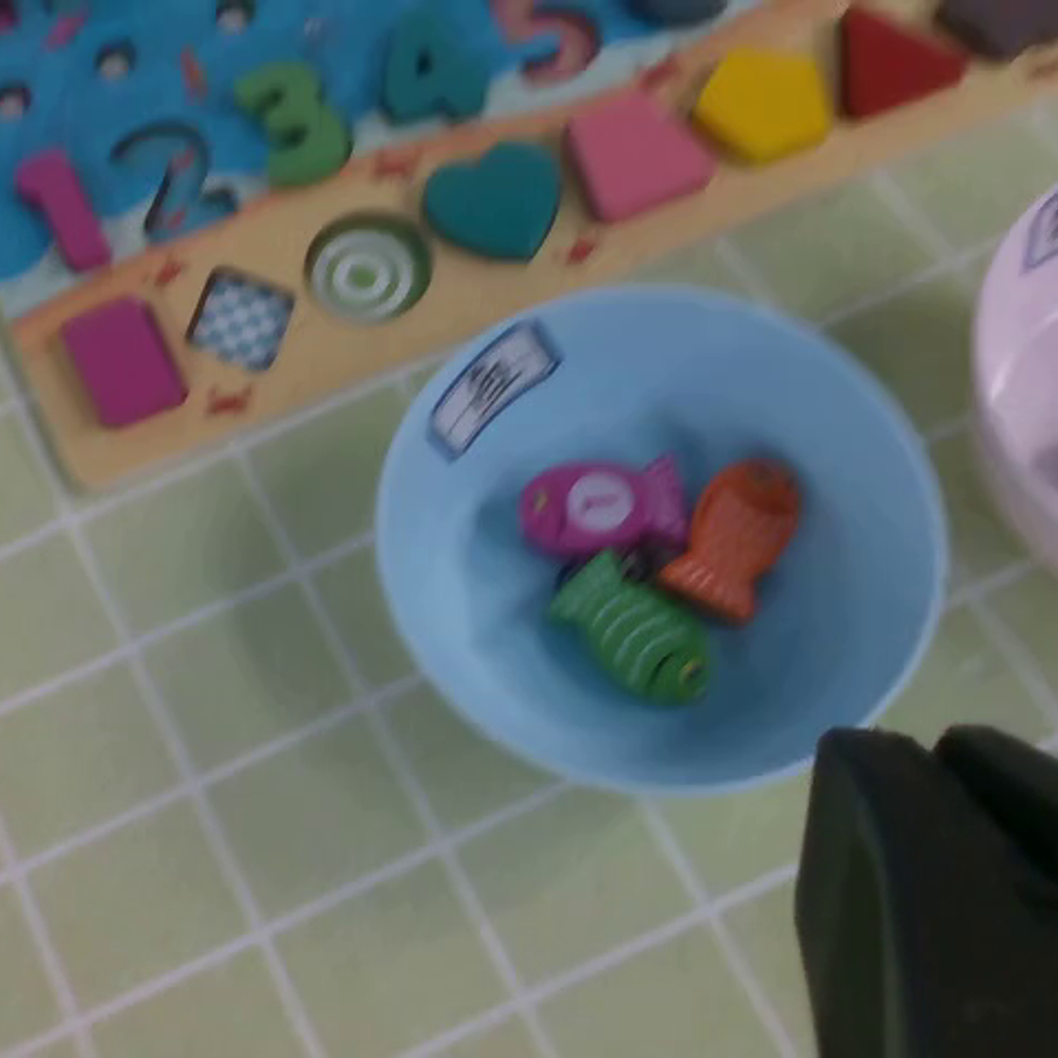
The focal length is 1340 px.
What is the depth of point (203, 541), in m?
0.343
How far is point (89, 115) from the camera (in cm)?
38.8
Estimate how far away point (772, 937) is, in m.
0.300
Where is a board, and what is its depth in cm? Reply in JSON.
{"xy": [113, 148], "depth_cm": 38.3}
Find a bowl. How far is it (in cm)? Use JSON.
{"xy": [618, 373], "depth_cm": 32.8}
